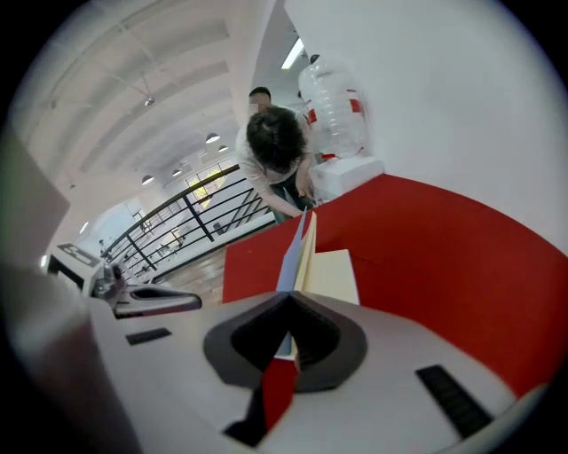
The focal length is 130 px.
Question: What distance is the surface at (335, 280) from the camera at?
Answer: roughly 22.2 centimetres

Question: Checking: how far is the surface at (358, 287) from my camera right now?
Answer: roughly 20.3 centimetres

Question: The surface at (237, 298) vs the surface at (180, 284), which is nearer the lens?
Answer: the surface at (237, 298)

